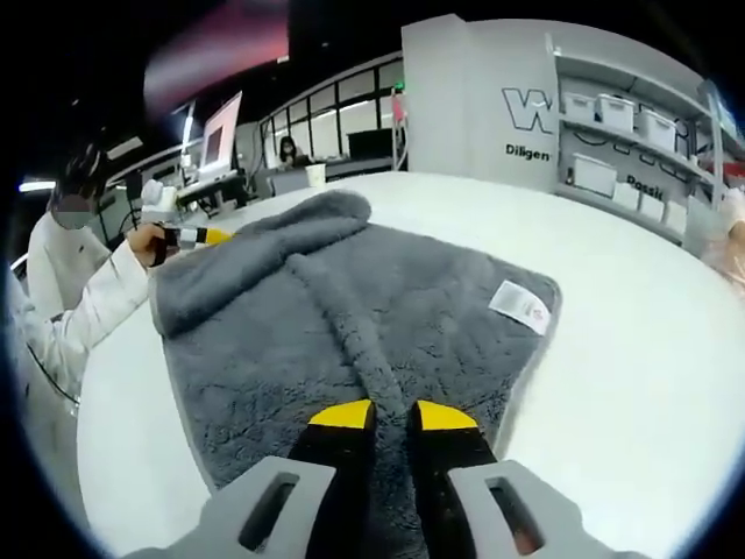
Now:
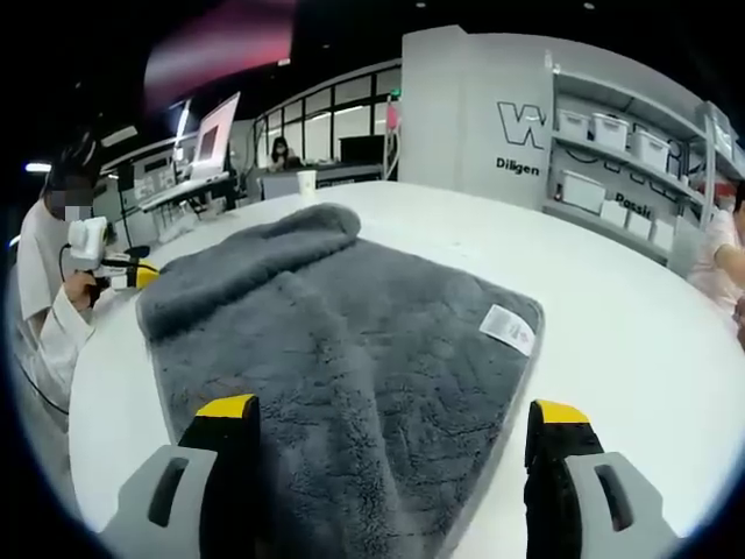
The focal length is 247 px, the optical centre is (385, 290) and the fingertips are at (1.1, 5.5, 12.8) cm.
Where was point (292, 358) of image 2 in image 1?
[309, 339]
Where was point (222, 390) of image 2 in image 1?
[241, 378]
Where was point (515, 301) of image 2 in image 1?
[529, 278]
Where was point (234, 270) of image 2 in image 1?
[247, 259]
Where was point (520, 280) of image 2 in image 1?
[535, 259]
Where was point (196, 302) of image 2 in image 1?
[211, 292]
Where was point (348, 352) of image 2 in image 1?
[365, 329]
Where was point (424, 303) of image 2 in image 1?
[435, 281]
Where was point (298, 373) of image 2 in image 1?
[318, 354]
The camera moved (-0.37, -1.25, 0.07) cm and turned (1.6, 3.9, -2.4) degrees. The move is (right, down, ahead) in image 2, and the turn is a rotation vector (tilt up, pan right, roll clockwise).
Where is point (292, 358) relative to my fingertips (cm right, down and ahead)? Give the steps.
In image 1: (309, 339)
Lens distortion: too large to triangulate
Estimated depth ≈ 17.0 cm
Right of the camera ≈ -6.9 cm
Down from the camera ≈ 5.1 cm
From the fingertips = (right, down, depth) - fingertips = (-6.9, 5.1, 17.0) - (1.1, 5.5, 12.8) = (-8.0, -0.4, 4.2) cm
Between the fingers? no
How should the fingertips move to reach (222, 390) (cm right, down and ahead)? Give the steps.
In image 1: (241, 378)
Lens distortion: too large to triangulate
Estimated depth ≈ 13.5 cm
Right of the camera ≈ -11.4 cm
Down from the camera ≈ 7.1 cm
From the fingertips = (right, down, depth) - fingertips = (-11.4, 7.1, 13.5) - (1.1, 5.5, 12.8) = (-12.5, 1.6, 0.7) cm
Between the fingers? no
